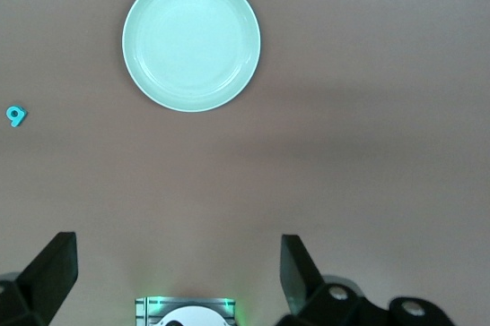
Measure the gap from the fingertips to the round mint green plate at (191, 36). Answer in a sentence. Measured from the fingertips, the round mint green plate at (191, 36) is 39.4 centimeters away.
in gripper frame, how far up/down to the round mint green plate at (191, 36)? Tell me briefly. Move 13.6 centimeters up.
